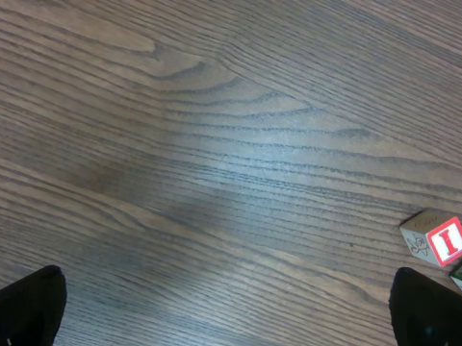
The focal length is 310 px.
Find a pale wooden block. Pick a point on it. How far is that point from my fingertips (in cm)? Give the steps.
Where the fingertips would meet: pixel (220, 284), depth: about 9.5 cm
Pale wooden block: pixel (432, 231), depth: about 23.5 cm
Ahead = object depth - fingertip depth = 23.5 - 9.5 = 14.0 cm
Right of the fingertips: about 16.0 cm
Down from the fingertips: about 1.0 cm
Straight-line distance = sqrt(ahead^2 + right^2 + down^2) = sqrt(14.0^2 + 16.0^2 + 1.0^2) = 21.3 cm
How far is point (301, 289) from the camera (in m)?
0.26
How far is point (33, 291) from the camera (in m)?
0.08
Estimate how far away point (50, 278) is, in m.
0.08
